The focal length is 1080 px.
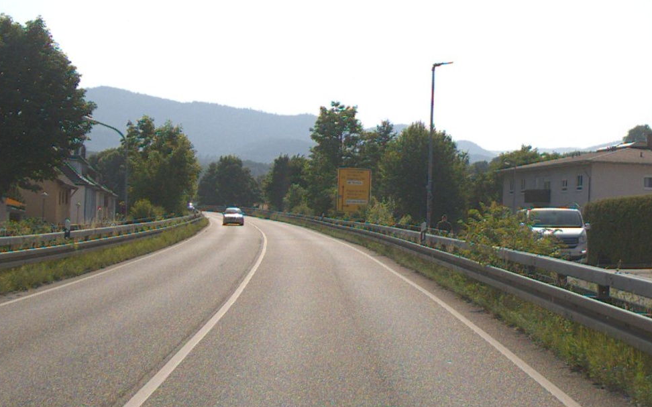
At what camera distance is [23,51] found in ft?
187

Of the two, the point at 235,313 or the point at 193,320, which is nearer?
the point at 193,320

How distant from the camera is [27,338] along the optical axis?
42.6 ft

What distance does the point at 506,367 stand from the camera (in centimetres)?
1064

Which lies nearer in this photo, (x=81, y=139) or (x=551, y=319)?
(x=551, y=319)

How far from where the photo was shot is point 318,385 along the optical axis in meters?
9.32

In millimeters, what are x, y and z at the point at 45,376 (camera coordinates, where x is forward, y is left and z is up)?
(10065, 2576, -1522)

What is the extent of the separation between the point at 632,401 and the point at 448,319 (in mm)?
6367

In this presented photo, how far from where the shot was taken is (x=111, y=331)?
1369 cm

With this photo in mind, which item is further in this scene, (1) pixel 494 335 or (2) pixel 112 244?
(2) pixel 112 244

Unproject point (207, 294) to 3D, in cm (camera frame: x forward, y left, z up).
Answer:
(1946, 212, -154)

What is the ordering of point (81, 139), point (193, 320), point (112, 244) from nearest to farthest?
point (193, 320)
point (112, 244)
point (81, 139)

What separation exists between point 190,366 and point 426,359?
242 cm

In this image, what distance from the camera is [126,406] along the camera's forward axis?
8343 millimetres

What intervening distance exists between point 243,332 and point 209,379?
12.5 feet

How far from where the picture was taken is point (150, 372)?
10.1 metres

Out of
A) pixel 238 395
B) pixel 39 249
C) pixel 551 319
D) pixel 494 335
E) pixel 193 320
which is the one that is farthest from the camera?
pixel 39 249

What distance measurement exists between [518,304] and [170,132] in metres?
63.2

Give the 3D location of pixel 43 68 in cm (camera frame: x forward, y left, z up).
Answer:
(5795, 1494, 683)

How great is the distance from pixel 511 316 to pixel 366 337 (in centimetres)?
279

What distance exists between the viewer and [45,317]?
1559 cm

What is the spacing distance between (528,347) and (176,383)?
4377 millimetres

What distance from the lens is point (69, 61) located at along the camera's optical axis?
194 ft
